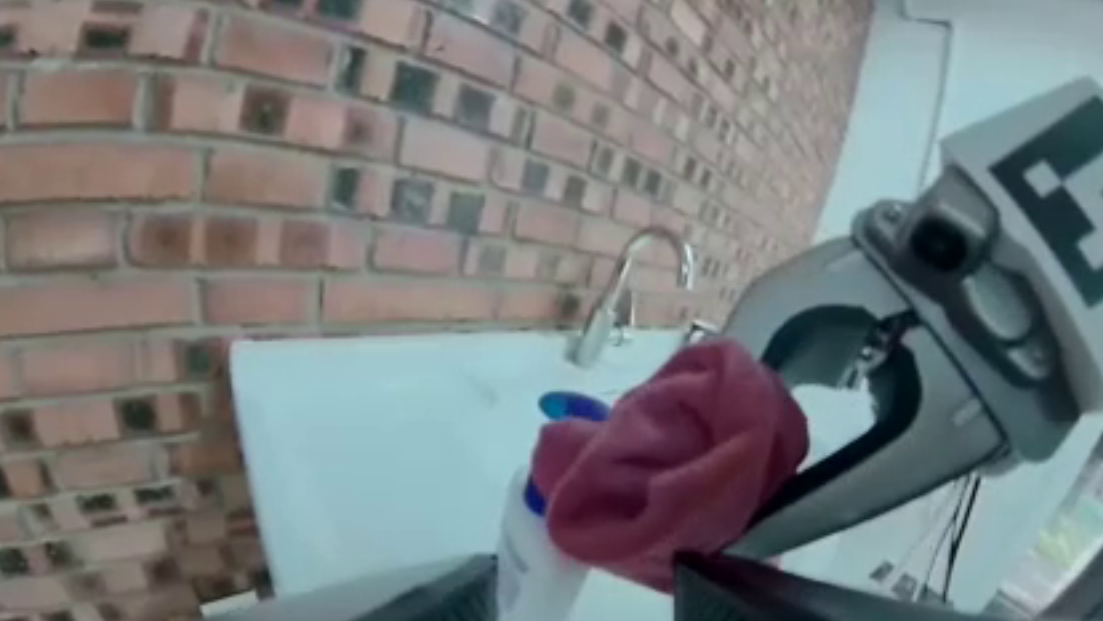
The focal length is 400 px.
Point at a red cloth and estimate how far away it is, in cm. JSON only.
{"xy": [691, 451], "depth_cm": 9.7}
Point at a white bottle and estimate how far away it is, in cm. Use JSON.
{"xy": [536, 585], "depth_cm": 17.7}
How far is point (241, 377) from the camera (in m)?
0.334
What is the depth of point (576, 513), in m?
0.103
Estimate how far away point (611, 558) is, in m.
0.098
